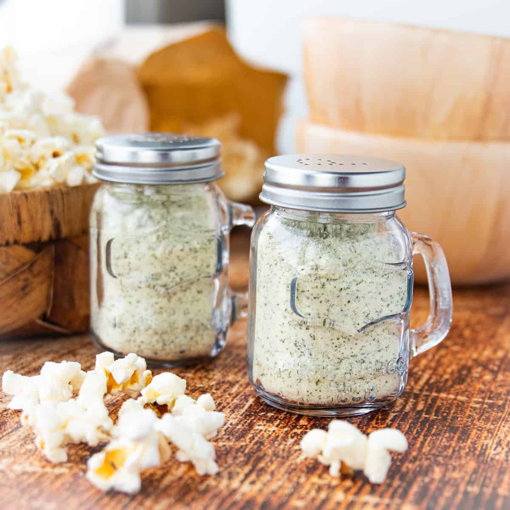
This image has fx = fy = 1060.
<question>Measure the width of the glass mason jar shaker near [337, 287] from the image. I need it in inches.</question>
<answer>2.5 in wide.</answer>
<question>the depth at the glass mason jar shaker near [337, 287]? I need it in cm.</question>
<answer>Somewhere near 32.5 cm.</answer>
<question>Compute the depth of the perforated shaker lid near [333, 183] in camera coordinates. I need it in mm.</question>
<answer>Roughly 321 mm.</answer>
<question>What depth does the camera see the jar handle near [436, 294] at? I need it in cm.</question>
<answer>36.3 cm from the camera.</answer>
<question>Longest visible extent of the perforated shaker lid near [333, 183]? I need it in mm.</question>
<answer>I'd say 43 mm.</answer>
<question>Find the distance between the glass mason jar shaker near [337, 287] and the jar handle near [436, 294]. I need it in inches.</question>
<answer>The distance is about 2.1 in.</answer>
